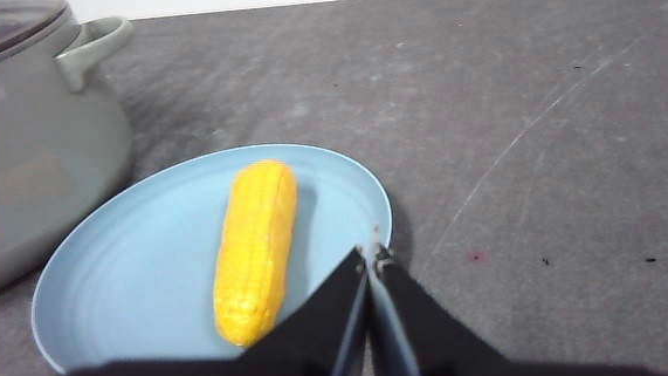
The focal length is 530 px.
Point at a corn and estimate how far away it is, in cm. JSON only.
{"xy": [255, 250], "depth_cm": 27.5}
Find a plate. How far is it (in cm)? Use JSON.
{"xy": [114, 274], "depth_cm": 31.8}
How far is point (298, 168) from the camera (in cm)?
38.0
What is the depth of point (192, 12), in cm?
81.2
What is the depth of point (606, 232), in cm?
30.2
